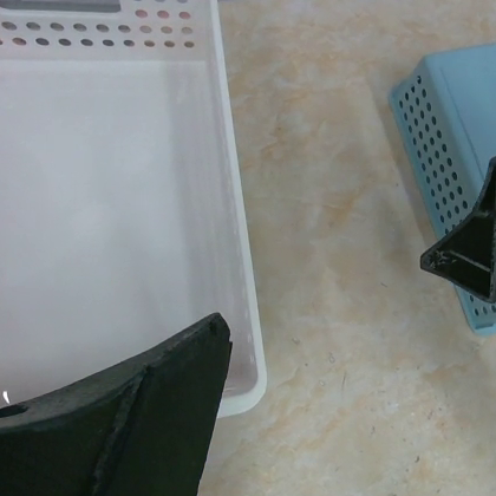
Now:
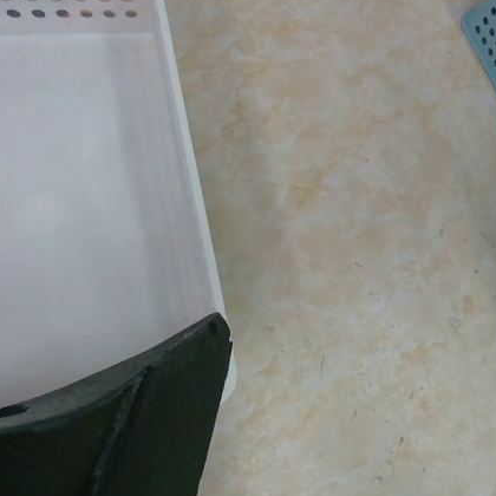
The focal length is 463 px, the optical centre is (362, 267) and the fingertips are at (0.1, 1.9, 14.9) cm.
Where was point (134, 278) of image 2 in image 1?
[174, 286]
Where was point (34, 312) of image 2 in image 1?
[82, 314]
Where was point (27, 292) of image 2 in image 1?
[77, 294]
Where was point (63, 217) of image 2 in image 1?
[114, 225]
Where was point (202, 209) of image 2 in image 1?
[244, 223]
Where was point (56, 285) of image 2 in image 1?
[103, 289]
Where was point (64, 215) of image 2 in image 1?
[115, 223]
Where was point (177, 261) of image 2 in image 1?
[216, 272]
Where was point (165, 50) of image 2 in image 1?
[219, 75]
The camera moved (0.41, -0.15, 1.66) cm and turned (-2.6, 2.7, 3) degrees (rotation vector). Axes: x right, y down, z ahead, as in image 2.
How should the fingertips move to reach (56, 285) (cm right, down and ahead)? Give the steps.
In image 1: (103, 289)
Lens distortion: small, but the parallax is too slight for a reliable depth
Estimated depth ≈ 30.6 cm
Right of the camera ≈ -20.5 cm
Down from the camera ≈ 1.2 cm
From the fingertips = (right, down, depth) − fingertips = (-20.5, 1.2, 30.6) − (0.1, 1.9, 14.9) = (-20.6, -0.7, 15.7) cm
Between the fingers? no
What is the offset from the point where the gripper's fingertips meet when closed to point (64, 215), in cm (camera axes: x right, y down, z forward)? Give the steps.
In image 1: (115, 223)
Lens distortion: small, but the parallax is too slight for a reliable depth
Estimated depth ≈ 31.4 cm
Right of the camera ≈ -20.5 cm
Down from the camera ≈ -3.6 cm
From the fingertips = (right, down, depth) − fingertips = (-20.5, -3.6, 31.4) − (0.1, 1.9, 14.9) = (-20.6, -5.5, 16.5) cm
Between the fingers? no
